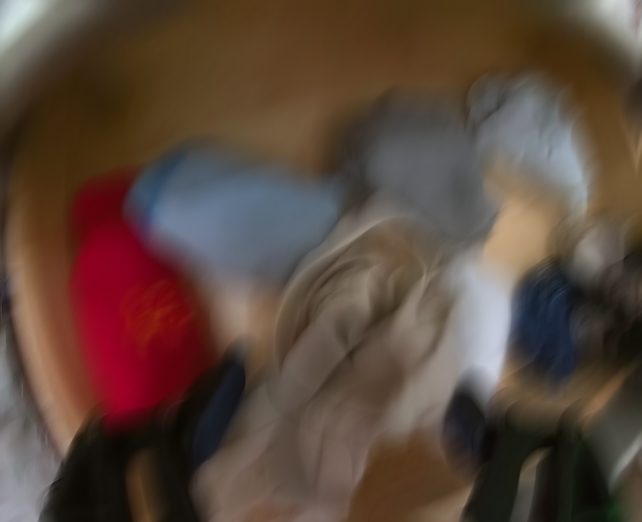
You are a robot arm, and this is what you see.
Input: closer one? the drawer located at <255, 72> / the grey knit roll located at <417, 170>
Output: The grey knit roll.
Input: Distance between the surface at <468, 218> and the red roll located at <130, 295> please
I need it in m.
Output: 0.159 m.
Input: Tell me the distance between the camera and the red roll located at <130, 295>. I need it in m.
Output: 0.104 m.
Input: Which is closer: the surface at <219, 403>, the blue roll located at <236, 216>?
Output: The surface at <219, 403>.
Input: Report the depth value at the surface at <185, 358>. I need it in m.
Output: 0.115 m.
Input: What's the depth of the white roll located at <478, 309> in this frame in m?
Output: 0.106 m.
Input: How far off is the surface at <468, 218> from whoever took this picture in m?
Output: 0.123 m.
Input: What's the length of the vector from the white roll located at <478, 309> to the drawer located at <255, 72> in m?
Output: 0.183 m.
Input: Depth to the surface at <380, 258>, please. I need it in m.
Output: 0.111 m.
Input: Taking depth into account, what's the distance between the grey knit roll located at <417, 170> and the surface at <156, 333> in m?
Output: 0.137 m.
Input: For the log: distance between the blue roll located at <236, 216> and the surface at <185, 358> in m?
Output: 0.069 m.
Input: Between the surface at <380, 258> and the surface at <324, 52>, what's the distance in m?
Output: 0.146 m.
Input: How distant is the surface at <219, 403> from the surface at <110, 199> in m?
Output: 0.106 m.
